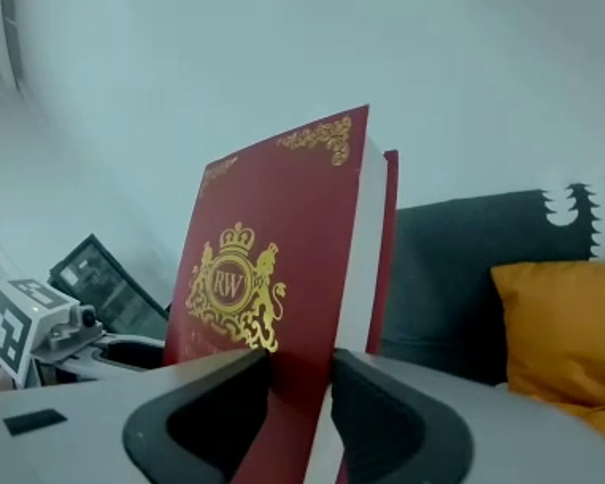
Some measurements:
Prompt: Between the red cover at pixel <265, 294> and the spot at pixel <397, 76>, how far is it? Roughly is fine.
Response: about 34 cm

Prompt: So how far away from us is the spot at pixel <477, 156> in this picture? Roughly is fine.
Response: about 30 cm

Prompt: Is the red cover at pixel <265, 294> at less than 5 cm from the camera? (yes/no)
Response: no

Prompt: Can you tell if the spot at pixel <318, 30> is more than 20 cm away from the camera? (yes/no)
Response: yes

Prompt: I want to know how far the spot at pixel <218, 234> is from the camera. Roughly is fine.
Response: about 15 cm

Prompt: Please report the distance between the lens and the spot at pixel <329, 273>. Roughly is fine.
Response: about 11 cm

